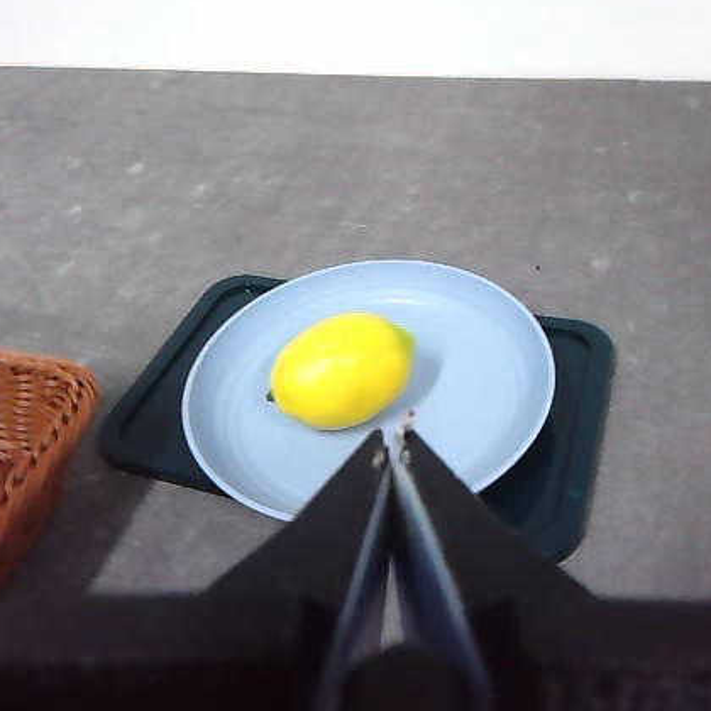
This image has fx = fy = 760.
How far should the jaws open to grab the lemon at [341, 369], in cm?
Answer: 7.0 cm
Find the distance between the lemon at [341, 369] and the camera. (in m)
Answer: 0.380 m
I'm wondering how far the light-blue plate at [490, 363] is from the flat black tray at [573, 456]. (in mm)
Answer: 72 mm
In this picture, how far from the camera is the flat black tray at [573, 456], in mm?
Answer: 388 mm
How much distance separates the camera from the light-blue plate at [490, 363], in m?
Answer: 0.433 m
